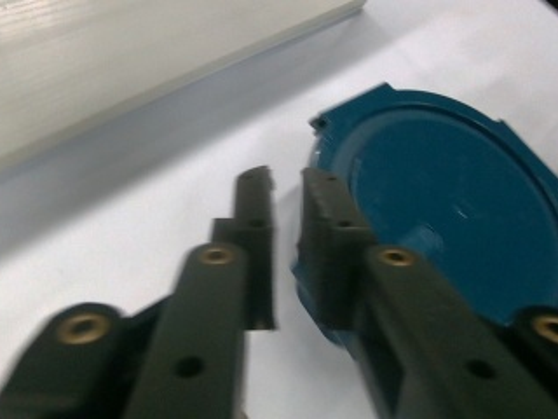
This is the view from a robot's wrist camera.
Q: In this picture, how far from the camera is point 23,67? (Unit: millimetres)
A: 211 millimeters.
Q: Does point 145,220 lie beyond 300 millimeters of the camera? (Y/N)
A: N.
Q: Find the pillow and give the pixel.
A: I can't spot any pillow.
Q: Please tell me whether point 194,288 or the lid at 455,199 is farther from the camera.
A: The lid at 455,199.
